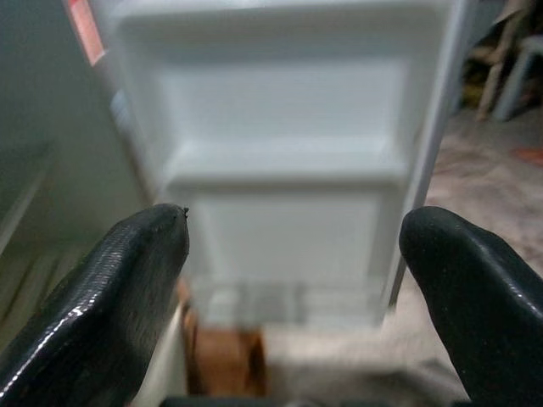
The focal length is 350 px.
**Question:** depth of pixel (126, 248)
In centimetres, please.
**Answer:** Close to 6.8 cm.

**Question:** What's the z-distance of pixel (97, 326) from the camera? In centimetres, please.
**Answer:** Around 5.8 cm.

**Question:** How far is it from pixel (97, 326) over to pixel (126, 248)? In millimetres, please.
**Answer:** Roughly 16 mm.

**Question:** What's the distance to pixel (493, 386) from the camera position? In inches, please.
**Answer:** I'd say 2.6 in.

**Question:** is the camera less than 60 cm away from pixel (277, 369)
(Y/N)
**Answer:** N.

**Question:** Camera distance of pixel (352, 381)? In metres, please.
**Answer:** 0.833 m from the camera.

